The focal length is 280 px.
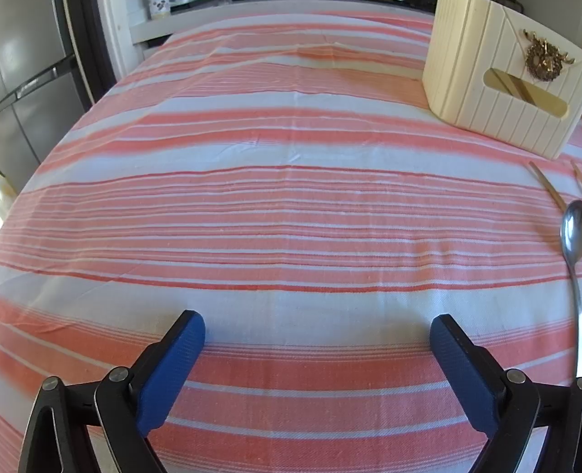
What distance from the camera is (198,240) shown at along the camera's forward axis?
140mm

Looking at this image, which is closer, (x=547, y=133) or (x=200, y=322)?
(x=200, y=322)

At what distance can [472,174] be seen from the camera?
0.539 ft

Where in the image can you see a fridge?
[23,73]

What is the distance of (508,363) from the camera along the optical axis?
90 millimetres

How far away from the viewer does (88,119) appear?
260 mm

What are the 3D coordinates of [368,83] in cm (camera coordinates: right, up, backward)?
(7.6, 15.6, -24.8)

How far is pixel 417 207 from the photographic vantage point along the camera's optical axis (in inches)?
5.80

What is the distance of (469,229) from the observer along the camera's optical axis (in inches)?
5.37

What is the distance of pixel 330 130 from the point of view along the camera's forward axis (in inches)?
7.61

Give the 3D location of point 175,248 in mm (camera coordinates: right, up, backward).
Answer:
(-60, -6, -137)

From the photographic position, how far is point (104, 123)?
0.781ft

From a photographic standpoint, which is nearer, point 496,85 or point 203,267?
point 203,267

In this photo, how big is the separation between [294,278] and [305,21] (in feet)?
1.742

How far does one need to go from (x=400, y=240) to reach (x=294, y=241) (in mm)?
54

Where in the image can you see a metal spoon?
(576, 237)

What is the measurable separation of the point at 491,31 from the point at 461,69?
4.6 cm

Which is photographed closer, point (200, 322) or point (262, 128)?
point (200, 322)

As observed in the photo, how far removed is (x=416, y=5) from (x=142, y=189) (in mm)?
822

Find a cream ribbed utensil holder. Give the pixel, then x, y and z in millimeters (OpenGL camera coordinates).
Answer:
(505, 78), at (170, 131, -150)
